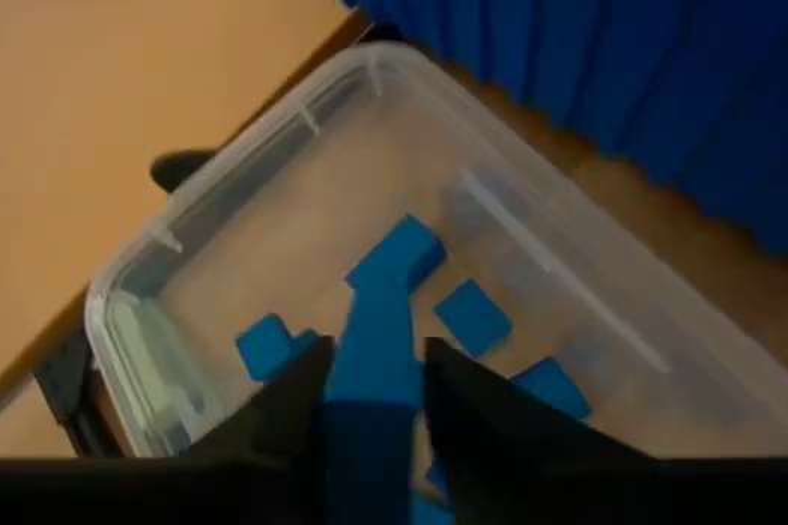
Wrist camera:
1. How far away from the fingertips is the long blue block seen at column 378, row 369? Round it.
About 1 in.
